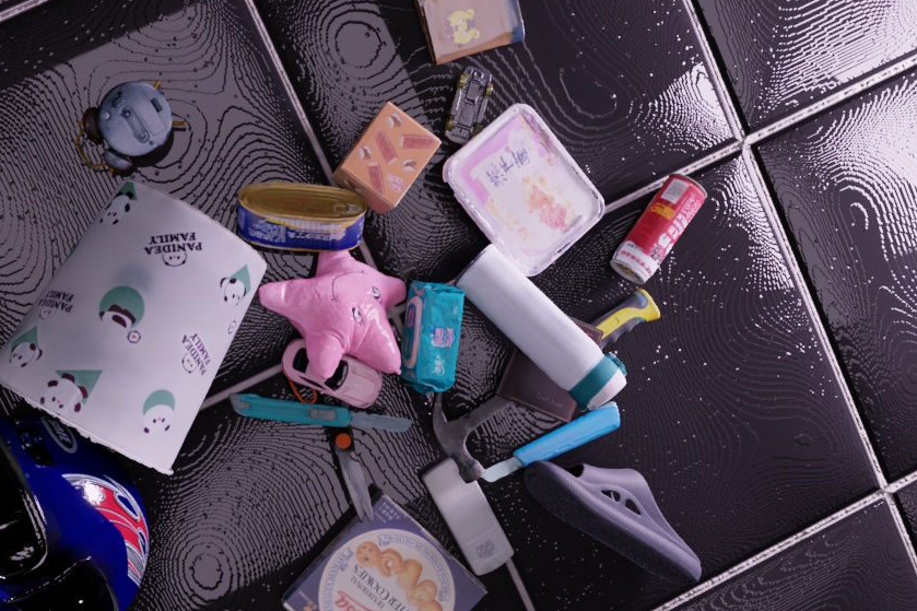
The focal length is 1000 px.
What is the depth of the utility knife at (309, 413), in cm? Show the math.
Opposite edges: (230, 402), (409, 428)
True span across the view ≈ 21.3 cm
Apparent span = √((409 − 230)² + (428 − 402)²) = 181 px
Depth = focal length × true span / apparent span = 1000 × 21.3 / 181 = 117.7 cm
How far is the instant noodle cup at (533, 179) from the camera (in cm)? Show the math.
Opposite edges: (479, 132), (571, 245)
True span across the view ≈ 17.5 cm
Apparent span = √((571 − 479)² + (245 − 132)²) = 146 px
Depth = focal length × true span / apparent span = 1000 × 17.5 / 146 = 119.9 cm
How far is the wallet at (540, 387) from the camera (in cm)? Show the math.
Opposite edges: (576, 320), (541, 413)
True span across the view ≈ 12.0 cm
Apparent span = √((576 − 541)² + (413 − 320)²) = 99 px
Depth = focal length × true span / apparent span = 1000 × 12.0 / 99 = 121.2 cm
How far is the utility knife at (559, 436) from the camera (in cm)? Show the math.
Opposite edges: (481, 477), (619, 413)
True span across the view ≈ 19.0 cm
Apparent span = √((619 − 481)² + (477 − 413)²) = 152 px
Depth = focal length × true span / apparent span = 1000 × 19.0 / 152 = 125.0 cm
